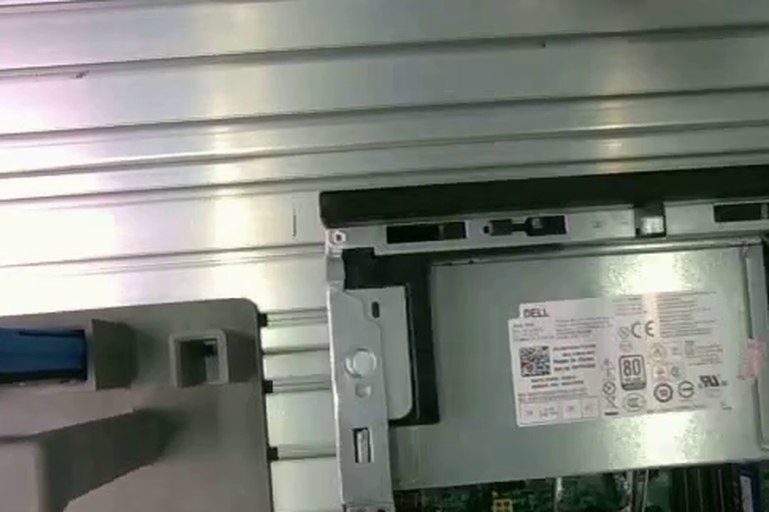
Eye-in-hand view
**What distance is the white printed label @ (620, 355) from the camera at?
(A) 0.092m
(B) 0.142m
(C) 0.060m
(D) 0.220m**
D

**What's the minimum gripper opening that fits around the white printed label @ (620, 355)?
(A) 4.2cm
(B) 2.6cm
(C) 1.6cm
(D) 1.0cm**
A

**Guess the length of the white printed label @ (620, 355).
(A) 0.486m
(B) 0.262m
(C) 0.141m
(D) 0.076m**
D

